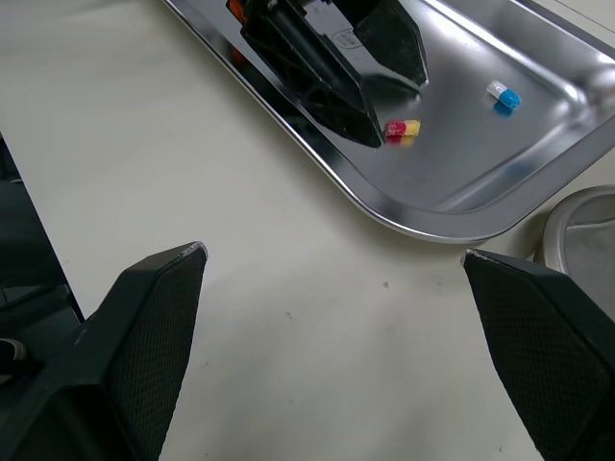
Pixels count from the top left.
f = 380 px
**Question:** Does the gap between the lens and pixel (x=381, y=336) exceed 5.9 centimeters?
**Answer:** yes

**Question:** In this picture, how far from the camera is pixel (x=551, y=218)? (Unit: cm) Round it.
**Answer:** About 15 centimeters.

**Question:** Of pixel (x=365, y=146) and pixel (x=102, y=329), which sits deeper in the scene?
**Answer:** That's pixel (x=365, y=146).

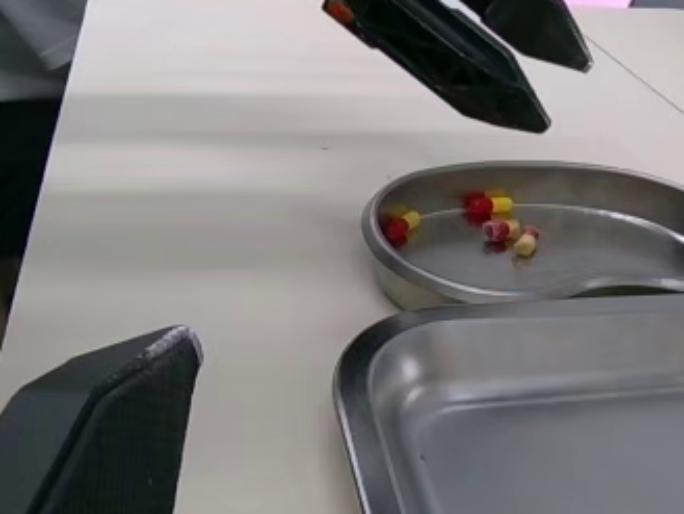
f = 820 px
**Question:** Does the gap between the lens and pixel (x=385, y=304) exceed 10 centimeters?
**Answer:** yes

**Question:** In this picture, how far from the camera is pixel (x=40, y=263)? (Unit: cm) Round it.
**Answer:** About 34 centimeters.

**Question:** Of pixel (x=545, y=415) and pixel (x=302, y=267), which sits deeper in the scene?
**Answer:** That's pixel (x=302, y=267).

